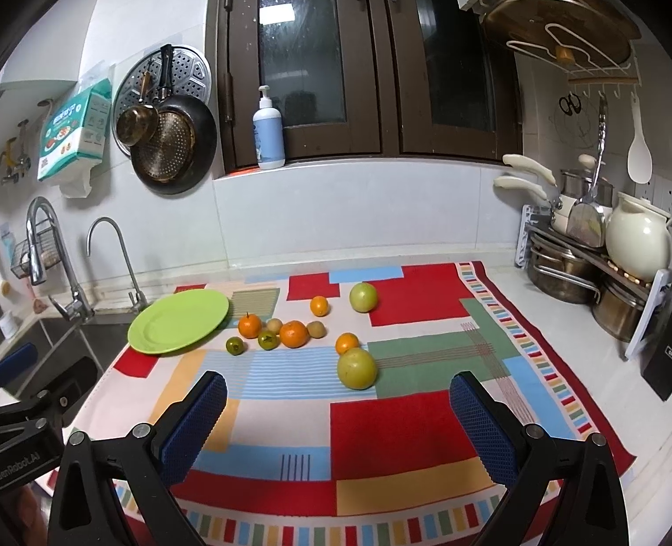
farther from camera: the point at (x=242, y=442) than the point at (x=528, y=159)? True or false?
False
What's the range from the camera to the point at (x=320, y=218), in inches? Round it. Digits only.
22
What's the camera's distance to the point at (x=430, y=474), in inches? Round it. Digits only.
8
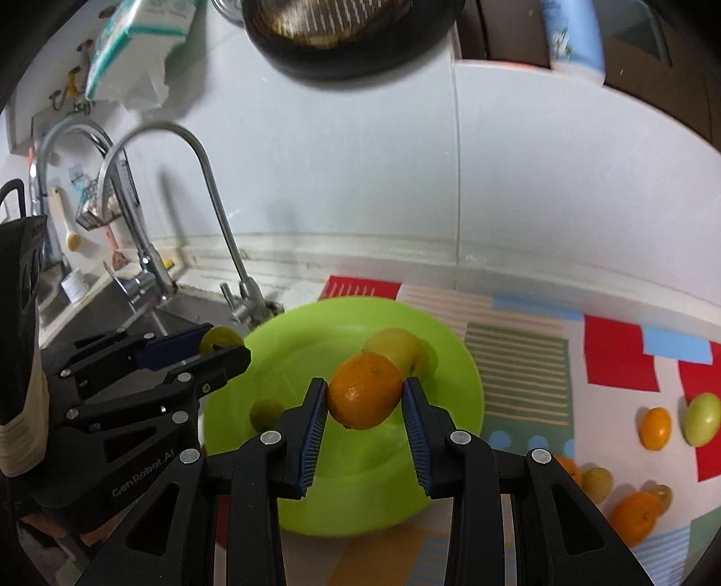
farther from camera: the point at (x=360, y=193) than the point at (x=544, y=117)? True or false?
True
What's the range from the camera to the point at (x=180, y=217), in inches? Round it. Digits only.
17
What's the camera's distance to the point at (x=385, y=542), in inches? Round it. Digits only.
5
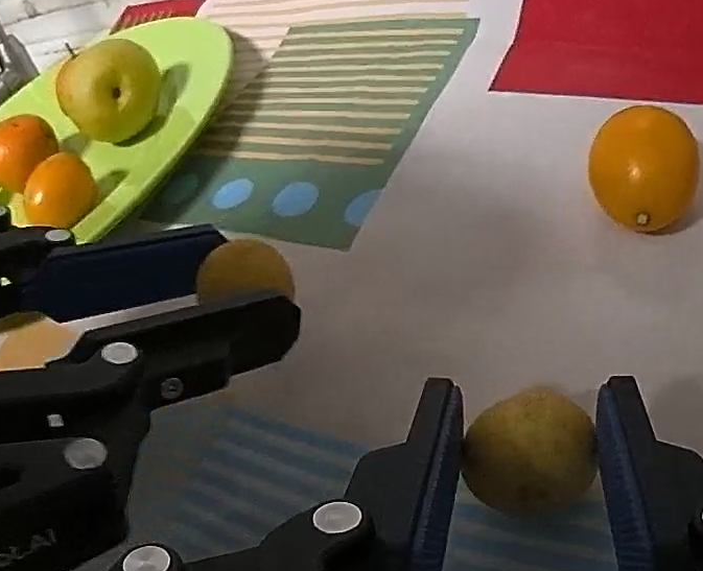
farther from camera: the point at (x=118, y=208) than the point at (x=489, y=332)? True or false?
True
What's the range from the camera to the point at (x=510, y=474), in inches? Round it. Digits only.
4
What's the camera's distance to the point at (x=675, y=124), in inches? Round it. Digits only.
6
